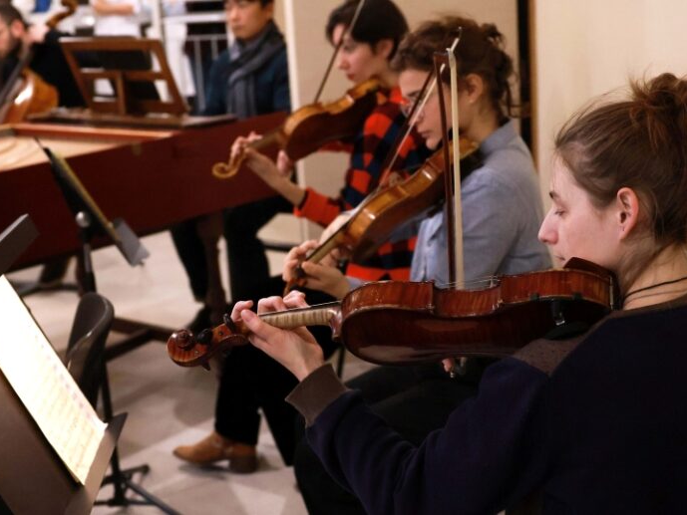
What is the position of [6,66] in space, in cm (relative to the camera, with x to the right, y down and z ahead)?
(-153, -87, 430)

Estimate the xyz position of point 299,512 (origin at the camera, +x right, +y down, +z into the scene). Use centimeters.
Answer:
(-11, 64, 235)

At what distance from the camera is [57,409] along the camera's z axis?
1348 millimetres

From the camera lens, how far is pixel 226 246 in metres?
3.41

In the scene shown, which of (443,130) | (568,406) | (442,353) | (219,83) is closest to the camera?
(568,406)

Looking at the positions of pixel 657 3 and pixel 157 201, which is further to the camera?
pixel 157 201

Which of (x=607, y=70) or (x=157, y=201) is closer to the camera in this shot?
(x=607, y=70)

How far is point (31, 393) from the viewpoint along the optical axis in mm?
1279

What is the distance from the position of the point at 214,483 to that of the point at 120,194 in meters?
0.88

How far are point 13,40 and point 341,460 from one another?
360 centimetres

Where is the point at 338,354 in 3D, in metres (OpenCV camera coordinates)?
(-0.02, 0.31, 3.00)

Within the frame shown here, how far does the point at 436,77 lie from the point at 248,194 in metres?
1.54

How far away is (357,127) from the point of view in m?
2.63

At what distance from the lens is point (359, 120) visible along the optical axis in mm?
2603

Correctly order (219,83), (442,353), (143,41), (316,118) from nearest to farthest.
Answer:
(442,353)
(316,118)
(143,41)
(219,83)

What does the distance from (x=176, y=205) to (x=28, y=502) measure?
1.78m

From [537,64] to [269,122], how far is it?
1195 mm

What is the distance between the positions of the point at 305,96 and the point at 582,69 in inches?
55.1

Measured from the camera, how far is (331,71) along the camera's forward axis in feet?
10.5

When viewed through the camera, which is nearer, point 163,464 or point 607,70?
point 607,70

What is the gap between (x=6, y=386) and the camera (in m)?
1.21

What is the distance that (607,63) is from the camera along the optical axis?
184cm

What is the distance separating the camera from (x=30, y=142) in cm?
319
